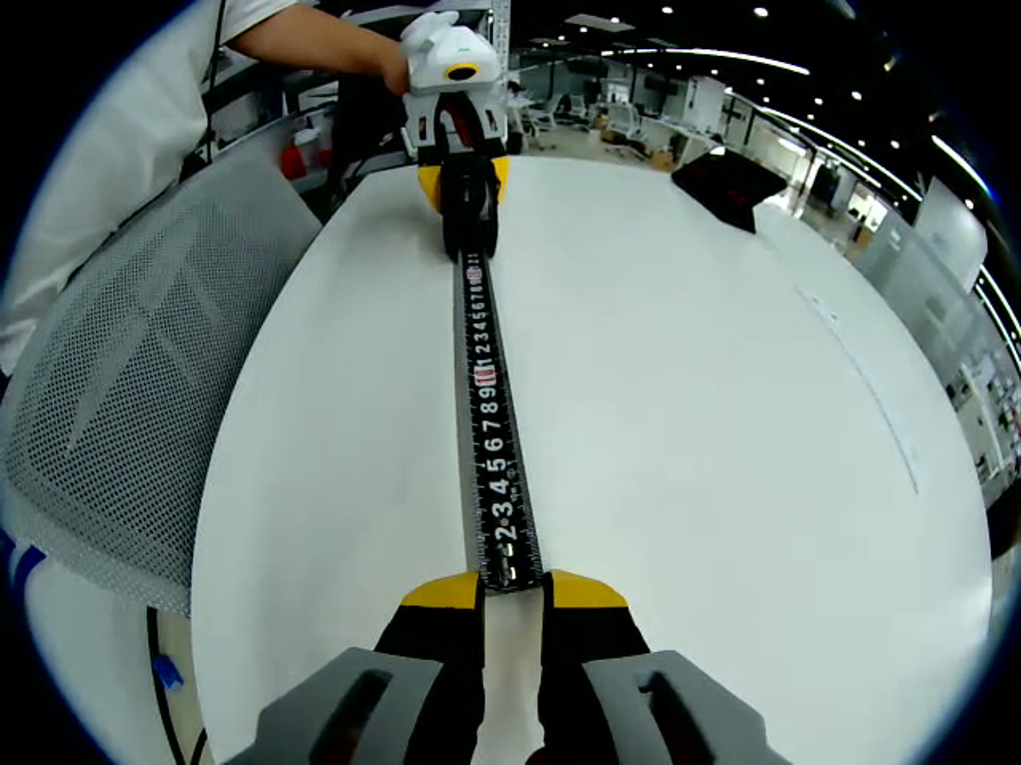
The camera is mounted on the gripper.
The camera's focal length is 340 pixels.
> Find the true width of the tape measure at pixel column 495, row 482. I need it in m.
That'd be about 0.028 m.
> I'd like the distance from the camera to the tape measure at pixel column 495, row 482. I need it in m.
0.143 m or so.
